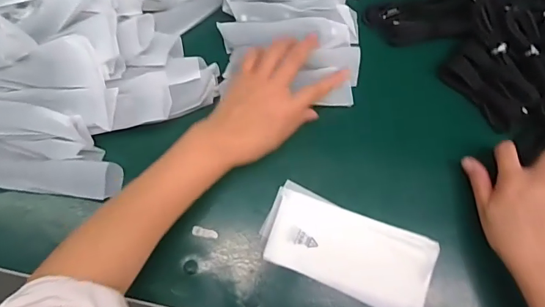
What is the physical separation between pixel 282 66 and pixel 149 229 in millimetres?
211

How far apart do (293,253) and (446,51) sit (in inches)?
11.86

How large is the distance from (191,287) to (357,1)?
398mm

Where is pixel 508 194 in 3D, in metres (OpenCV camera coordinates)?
(0.238, 0.042, 0.408)

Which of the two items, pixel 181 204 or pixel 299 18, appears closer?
pixel 181 204

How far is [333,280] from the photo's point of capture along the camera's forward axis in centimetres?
43.5

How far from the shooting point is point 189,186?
0.42 m

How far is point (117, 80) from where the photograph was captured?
0.45 meters

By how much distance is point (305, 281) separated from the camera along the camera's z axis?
1.423 ft

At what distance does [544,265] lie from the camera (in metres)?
0.38

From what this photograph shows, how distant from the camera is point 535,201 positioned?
1.284 ft

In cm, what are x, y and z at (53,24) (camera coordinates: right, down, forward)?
(-22.9, -13.4, 43.4)

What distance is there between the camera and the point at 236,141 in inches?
16.42

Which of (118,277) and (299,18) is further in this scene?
(299,18)

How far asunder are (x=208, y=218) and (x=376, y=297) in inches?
7.99

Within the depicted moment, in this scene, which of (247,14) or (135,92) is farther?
(247,14)

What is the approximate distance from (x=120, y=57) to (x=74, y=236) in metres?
0.20

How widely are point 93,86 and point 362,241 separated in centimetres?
33.2

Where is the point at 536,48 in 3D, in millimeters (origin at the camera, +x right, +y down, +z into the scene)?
(297, -117, 457)

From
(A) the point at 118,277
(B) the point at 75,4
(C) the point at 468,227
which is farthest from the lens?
(C) the point at 468,227

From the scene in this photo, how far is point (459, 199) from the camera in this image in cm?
48.9

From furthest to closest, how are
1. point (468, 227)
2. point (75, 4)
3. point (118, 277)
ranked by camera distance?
point (468, 227) → point (75, 4) → point (118, 277)

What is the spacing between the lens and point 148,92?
1.481 feet
